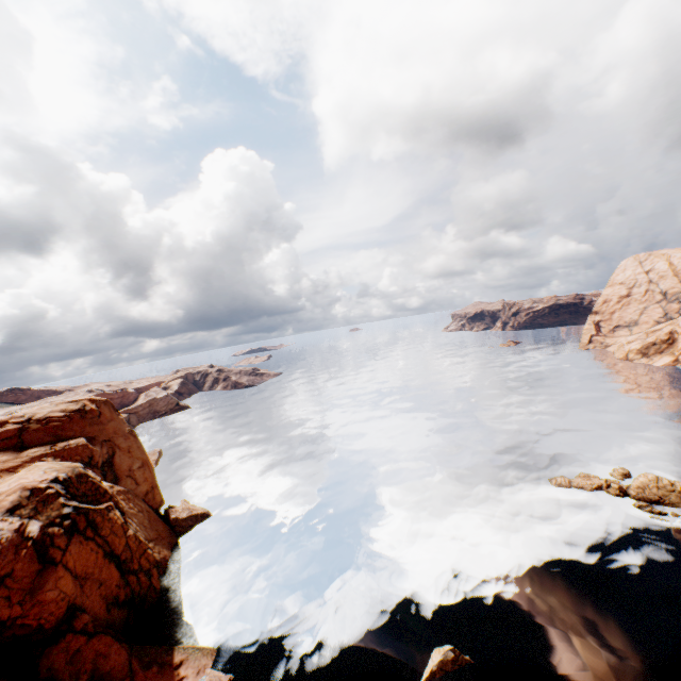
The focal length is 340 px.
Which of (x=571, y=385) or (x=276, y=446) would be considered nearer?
(x=276, y=446)

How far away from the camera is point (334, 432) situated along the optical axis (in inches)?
2918

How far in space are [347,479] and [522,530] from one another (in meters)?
25.0

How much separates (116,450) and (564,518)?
58155 millimetres

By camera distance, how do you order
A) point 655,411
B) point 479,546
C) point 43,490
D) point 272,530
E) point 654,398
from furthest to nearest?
point 654,398 > point 655,411 > point 272,530 > point 479,546 > point 43,490

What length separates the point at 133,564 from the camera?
32562 mm

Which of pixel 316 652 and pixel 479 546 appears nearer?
pixel 316 652

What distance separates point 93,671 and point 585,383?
9224 cm

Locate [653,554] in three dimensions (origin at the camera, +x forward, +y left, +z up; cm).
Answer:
(3022, -2781, -1903)

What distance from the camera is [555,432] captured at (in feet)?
186

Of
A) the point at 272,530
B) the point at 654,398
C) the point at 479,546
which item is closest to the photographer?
the point at 479,546

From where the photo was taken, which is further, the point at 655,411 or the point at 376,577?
the point at 655,411

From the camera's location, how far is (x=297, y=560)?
37.1m

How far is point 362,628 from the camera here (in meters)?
28.0

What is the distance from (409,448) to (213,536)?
33.3 m

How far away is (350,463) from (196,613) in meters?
30.5

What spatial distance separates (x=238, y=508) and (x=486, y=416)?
4900cm

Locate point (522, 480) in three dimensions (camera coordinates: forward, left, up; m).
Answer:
(44.69, -23.95, -18.36)

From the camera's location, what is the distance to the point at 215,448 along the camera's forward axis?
7700 centimetres

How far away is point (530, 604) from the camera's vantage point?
2750cm

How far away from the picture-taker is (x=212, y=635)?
97.1 feet

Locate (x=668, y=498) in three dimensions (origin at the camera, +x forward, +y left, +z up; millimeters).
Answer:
(35688, -34405, -16561)

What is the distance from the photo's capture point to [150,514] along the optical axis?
44.2 metres
